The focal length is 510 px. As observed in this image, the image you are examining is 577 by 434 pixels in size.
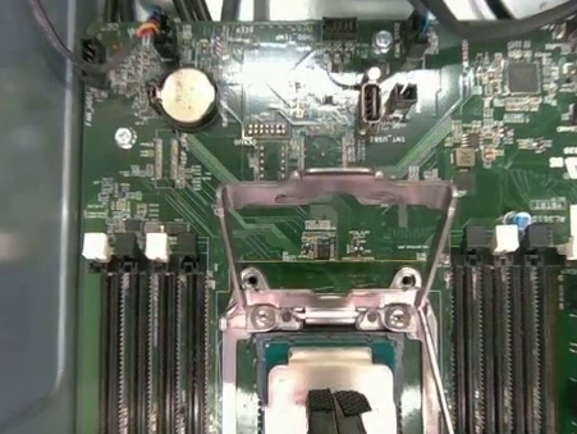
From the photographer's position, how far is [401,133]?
18.4 centimetres

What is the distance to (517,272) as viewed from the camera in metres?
0.17

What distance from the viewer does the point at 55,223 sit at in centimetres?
17.5

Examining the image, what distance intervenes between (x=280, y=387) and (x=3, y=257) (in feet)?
0.31

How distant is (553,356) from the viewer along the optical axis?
170mm

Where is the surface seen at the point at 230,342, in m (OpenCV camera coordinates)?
(-0.020, 0.044, 0.178)

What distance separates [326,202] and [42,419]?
0.386 ft

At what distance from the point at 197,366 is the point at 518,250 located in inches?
4.65

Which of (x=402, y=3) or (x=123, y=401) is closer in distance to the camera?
(x=123, y=401)

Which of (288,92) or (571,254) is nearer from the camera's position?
(571,254)

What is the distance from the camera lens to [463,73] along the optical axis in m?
0.18

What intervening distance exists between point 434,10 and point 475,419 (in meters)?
0.14

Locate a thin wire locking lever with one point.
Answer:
(436, 373)

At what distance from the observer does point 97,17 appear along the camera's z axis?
0.20m

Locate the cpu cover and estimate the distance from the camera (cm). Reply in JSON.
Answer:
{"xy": [338, 181], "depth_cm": 17.9}

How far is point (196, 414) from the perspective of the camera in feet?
0.58

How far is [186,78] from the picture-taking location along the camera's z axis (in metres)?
0.18

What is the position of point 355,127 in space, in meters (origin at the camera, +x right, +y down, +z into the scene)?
(0.024, -0.033, 0.185)
